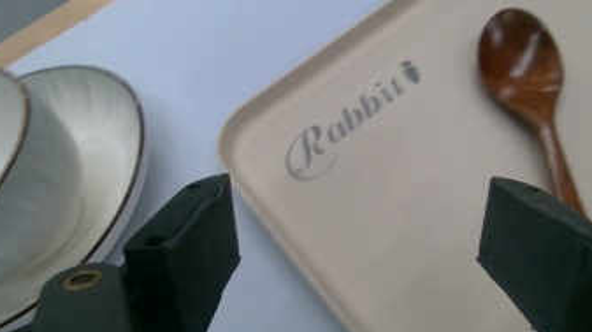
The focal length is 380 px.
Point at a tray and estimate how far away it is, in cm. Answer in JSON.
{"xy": [366, 148], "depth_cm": 21.0}
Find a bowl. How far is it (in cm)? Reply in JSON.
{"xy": [21, 169], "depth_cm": 15.8}
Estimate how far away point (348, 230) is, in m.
0.190
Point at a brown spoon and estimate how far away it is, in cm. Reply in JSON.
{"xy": [520, 67], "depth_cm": 20.0}
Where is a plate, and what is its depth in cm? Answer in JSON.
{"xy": [92, 99], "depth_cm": 25.6}
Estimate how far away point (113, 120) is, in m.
0.249
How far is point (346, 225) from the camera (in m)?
0.191
